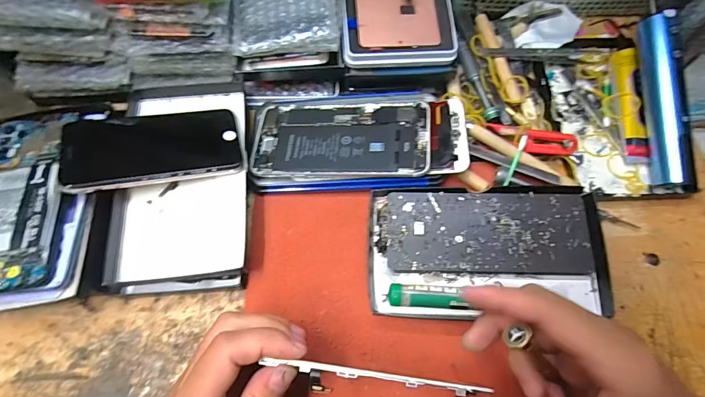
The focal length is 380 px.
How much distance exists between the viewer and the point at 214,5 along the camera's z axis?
30.3 centimetres

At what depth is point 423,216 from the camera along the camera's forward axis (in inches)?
12.34

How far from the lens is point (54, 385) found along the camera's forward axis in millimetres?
282

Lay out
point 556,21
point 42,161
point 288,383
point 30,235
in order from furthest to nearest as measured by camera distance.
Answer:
point 556,21
point 42,161
point 30,235
point 288,383

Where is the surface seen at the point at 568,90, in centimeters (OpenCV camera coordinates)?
(21.6, -10.8, 37.9)

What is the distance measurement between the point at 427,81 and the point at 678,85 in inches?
8.45

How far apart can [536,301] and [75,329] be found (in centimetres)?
33.2

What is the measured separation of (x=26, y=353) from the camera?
0.290m

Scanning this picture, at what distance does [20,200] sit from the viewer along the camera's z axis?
0.289 m

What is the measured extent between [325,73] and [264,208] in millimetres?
143

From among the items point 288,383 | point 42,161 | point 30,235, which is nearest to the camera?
point 288,383

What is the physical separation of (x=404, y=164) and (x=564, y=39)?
0.229 m

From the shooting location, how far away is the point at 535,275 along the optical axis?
0.998 ft

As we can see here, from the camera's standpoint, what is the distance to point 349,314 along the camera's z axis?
0.975 ft

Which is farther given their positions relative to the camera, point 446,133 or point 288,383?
point 446,133

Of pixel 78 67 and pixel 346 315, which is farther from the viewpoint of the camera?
pixel 78 67

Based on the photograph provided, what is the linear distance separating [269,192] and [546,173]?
0.242 meters

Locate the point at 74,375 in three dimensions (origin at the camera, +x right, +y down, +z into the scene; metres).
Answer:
(-0.208, 0.133, 0.284)

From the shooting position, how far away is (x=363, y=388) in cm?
27.7

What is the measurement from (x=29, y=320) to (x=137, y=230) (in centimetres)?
10.7

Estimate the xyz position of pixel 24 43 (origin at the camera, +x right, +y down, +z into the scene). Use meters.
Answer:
(-0.264, -0.125, 0.306)

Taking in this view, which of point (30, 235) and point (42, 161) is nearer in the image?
point (30, 235)

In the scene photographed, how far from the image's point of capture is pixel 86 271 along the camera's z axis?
0.273 meters
